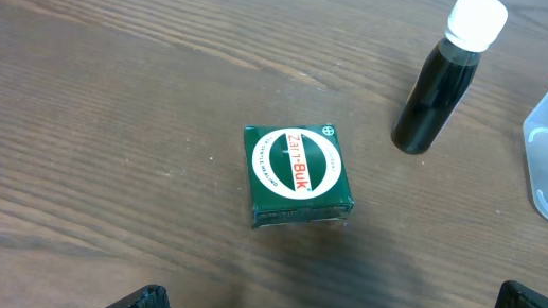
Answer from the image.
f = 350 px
Input: depth from camera for the white cap
I need it in cm.
Output: 19.4 centimetres
Input: Depth reading at the small green box in cm?
Output: 20.7 centimetres
Input: How much is the width of the small green box in cm?
Output: 5.9 centimetres
